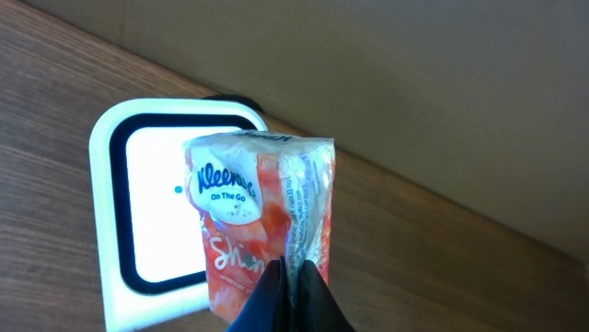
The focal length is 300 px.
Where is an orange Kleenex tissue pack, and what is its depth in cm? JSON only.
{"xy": [260, 173], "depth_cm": 9.4}
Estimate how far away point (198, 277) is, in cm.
15.2
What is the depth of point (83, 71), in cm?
21.1
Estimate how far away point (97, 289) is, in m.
0.181
